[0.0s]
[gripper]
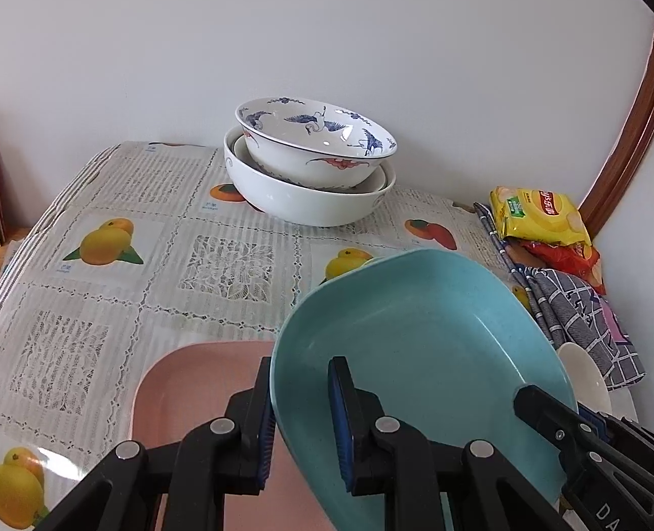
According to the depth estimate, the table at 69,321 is 184 mm from the camera.
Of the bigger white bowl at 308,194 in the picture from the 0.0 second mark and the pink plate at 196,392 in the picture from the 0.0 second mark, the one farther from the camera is the bigger white bowl.
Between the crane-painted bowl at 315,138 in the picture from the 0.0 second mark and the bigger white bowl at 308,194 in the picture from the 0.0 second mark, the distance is 167 mm.
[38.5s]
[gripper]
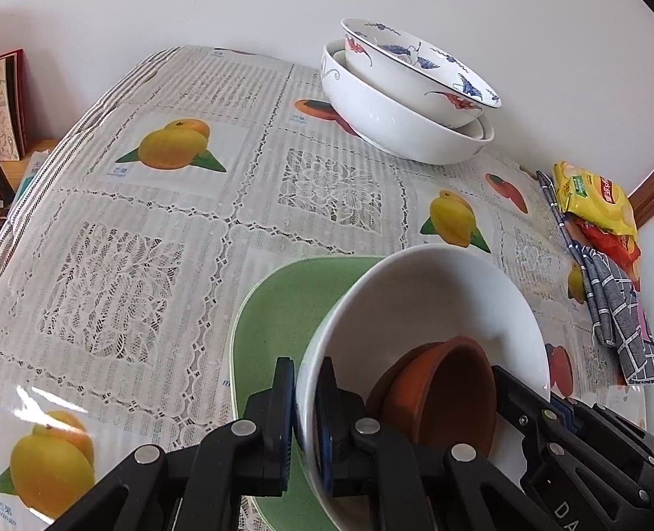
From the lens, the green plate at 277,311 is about 145 mm away.
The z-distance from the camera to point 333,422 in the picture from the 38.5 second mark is 78 mm.
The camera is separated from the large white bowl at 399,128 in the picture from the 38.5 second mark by 241 mm.
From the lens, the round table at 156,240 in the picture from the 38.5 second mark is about 170 mm away.
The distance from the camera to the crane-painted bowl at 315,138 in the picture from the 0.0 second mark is 399 mm.
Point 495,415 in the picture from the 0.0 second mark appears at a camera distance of 130 mm.
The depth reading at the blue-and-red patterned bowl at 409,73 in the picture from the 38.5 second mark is 212 mm.
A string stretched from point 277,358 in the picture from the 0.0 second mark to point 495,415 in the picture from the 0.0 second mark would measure 117 mm.
